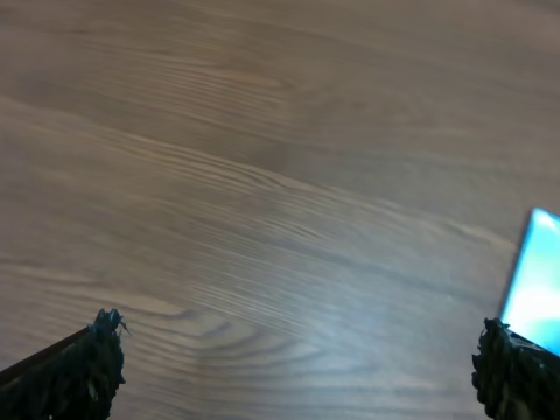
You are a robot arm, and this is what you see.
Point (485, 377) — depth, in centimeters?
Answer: about 9.2 cm
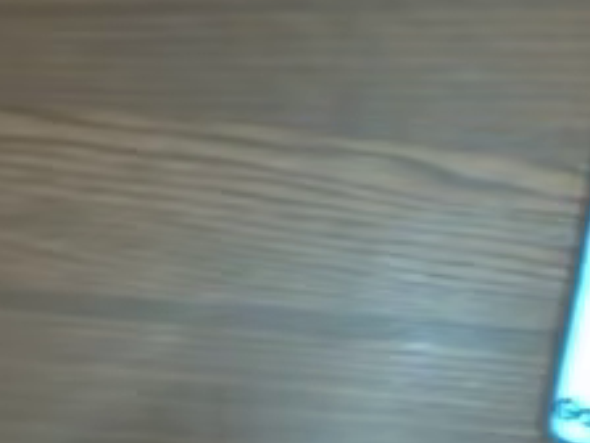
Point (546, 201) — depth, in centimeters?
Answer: about 35.5 cm
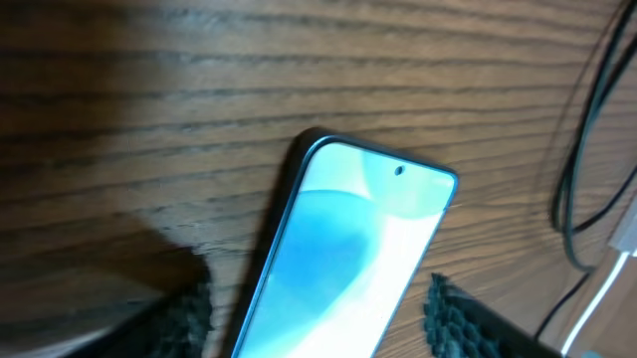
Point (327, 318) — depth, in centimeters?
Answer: about 12.0 cm
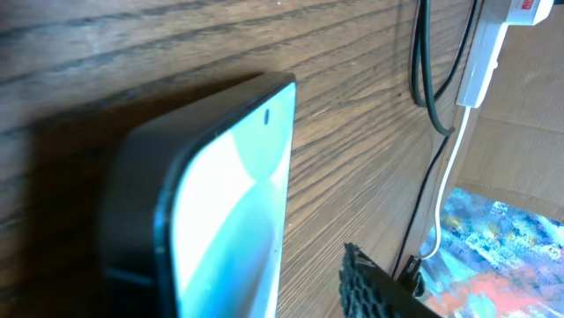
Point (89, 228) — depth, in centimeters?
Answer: about 6.2 cm
